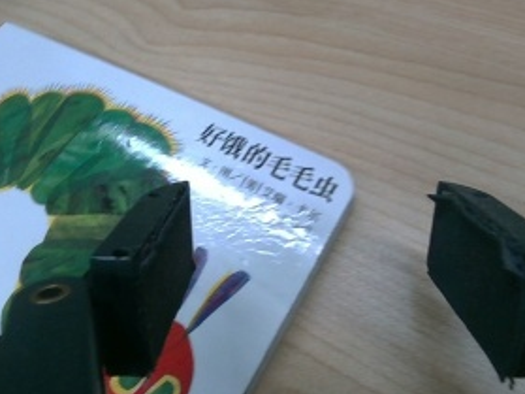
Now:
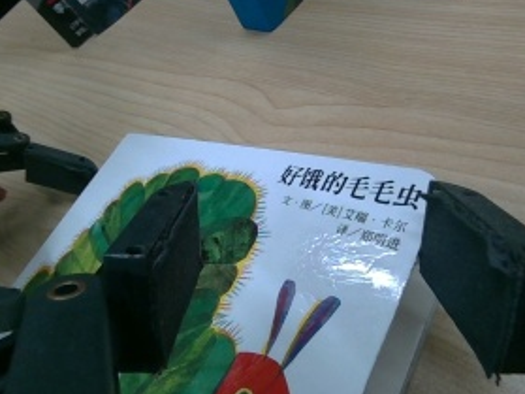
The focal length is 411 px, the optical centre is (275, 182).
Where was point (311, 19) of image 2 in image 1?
out of view
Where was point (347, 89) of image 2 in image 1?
out of view
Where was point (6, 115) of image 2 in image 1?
out of view
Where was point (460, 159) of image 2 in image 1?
[373, 73]
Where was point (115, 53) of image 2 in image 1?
out of view
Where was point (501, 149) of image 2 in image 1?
[414, 66]
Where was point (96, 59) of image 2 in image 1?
out of view
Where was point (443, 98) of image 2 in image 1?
[363, 11]
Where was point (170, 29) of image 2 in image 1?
out of view
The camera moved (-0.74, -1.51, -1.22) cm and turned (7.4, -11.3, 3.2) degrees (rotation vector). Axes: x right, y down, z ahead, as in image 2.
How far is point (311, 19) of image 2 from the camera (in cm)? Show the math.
Same point in image 1: out of view, so can't triangulate
Estimated depth ≈ 25.0 cm
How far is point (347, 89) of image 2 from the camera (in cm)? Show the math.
Same point in image 1: out of view, so can't triangulate
Estimated depth ≈ 20.6 cm
